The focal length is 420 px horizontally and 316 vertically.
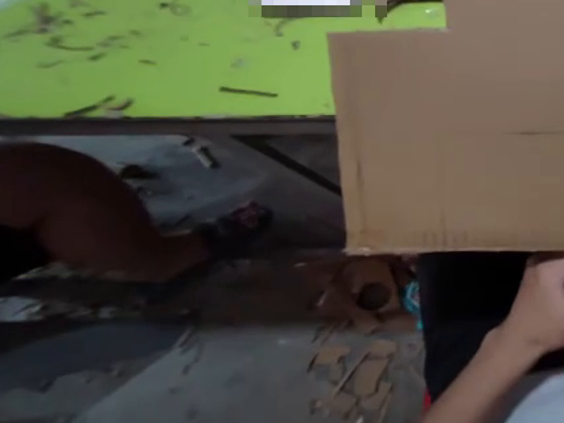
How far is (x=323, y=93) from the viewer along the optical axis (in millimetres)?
319

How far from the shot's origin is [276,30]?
376 mm

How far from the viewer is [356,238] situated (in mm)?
330

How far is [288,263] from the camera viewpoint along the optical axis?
4.235ft

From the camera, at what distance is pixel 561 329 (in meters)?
0.271

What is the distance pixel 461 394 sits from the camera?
343mm

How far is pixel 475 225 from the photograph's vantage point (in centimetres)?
28.5
